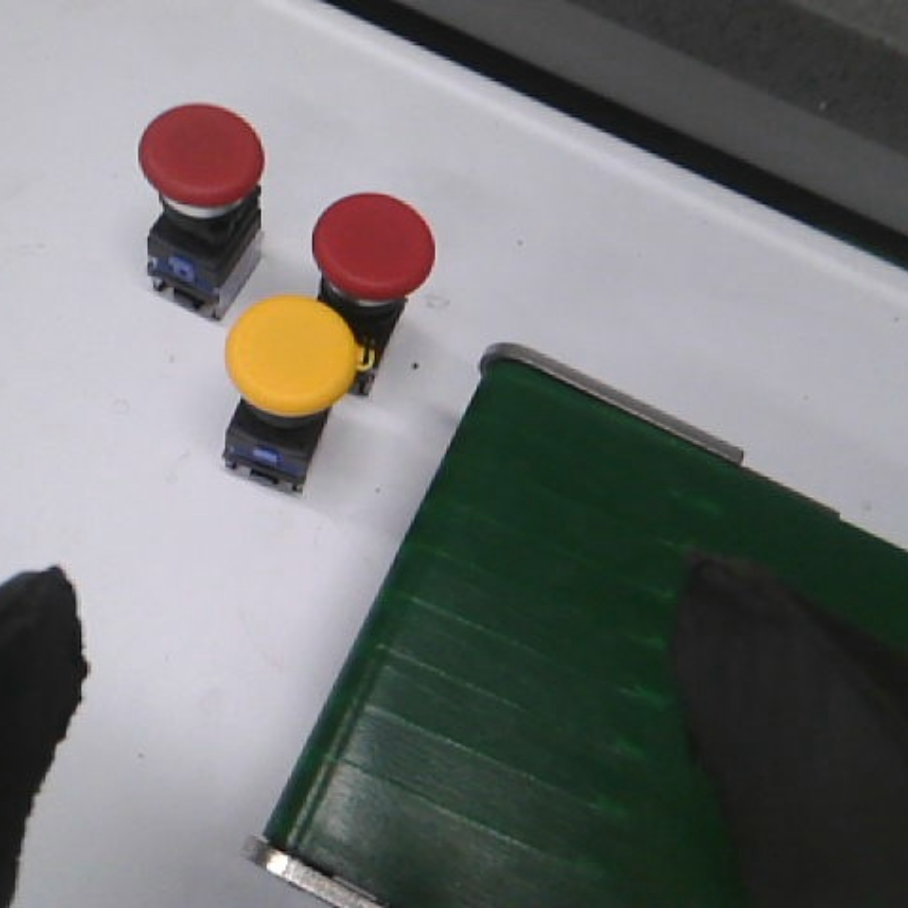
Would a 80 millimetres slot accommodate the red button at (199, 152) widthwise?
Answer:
yep
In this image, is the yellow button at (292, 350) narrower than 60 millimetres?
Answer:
yep
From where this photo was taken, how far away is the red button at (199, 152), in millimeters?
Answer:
289 millimetres
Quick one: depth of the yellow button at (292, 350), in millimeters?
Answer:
265 millimetres
